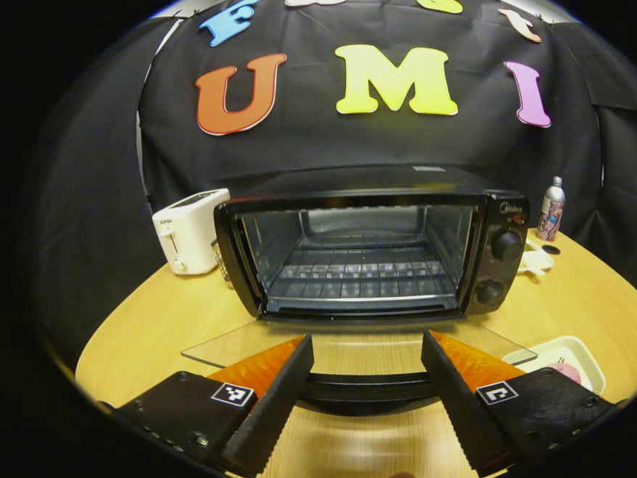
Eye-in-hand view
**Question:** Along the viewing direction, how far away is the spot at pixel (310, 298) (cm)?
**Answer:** Approximately 28.8 cm.

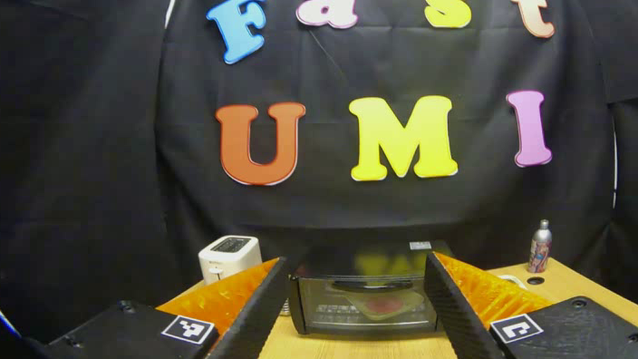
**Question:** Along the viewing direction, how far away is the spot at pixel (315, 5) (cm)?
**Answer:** Approximately 85.5 cm.

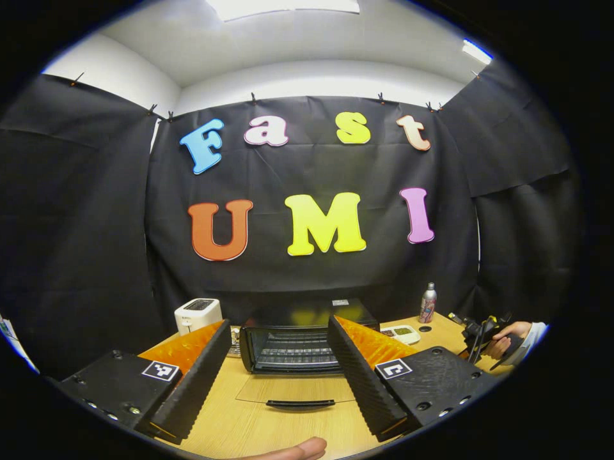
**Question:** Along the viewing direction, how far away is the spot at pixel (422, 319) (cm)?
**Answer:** Approximately 60.2 cm.

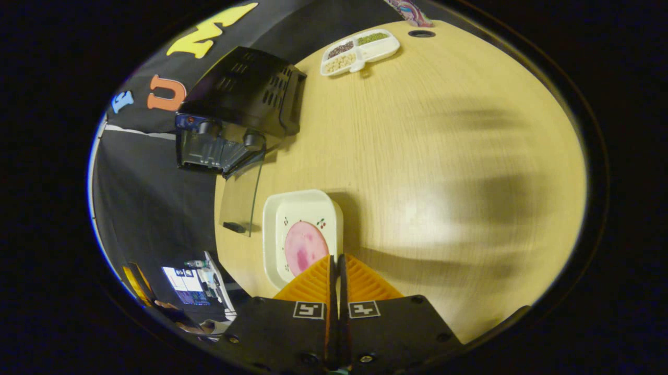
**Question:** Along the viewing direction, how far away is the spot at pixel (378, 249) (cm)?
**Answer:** Approximately 15.5 cm.

